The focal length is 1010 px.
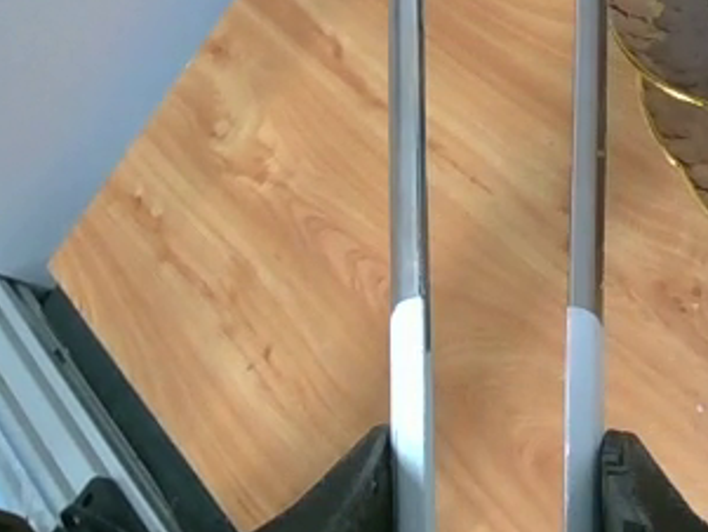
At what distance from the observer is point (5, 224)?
807mm

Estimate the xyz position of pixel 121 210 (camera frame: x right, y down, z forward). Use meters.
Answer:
(-0.159, -0.038, 0.762)

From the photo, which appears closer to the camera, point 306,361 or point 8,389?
point 306,361

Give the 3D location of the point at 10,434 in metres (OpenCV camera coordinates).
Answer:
(-0.236, 0.120, 0.763)

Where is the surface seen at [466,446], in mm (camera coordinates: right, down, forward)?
(61, 96, 538)

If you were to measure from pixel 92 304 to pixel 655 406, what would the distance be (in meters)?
0.426

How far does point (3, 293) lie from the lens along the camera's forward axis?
813 mm

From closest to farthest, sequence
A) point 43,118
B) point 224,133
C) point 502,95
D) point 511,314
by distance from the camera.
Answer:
point 511,314 < point 502,95 < point 224,133 < point 43,118

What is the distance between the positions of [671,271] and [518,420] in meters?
0.111

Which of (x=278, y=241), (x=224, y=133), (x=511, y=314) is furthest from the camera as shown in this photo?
(x=224, y=133)

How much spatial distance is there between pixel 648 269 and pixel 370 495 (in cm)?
40.9

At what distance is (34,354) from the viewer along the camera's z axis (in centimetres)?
77.1

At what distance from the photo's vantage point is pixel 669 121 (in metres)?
0.468

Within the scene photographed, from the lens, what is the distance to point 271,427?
62.4cm

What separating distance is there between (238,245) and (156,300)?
7.6cm

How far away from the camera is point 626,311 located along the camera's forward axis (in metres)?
0.501

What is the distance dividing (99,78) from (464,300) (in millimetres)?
351

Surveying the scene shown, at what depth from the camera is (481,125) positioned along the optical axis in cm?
58.8

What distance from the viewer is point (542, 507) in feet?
1.643

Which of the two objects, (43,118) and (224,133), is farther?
(43,118)

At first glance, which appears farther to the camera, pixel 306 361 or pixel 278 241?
pixel 278 241

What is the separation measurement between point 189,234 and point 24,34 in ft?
0.554

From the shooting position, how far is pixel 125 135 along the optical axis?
818mm
